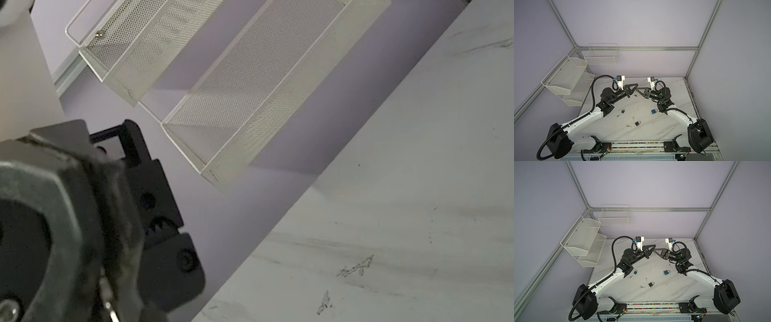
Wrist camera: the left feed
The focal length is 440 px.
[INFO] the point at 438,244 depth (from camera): 549 millimeters
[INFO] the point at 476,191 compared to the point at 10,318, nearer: the point at 10,318
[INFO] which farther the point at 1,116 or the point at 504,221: the point at 504,221
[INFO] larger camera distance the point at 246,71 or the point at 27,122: the point at 246,71
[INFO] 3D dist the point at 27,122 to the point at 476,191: 505 millimeters
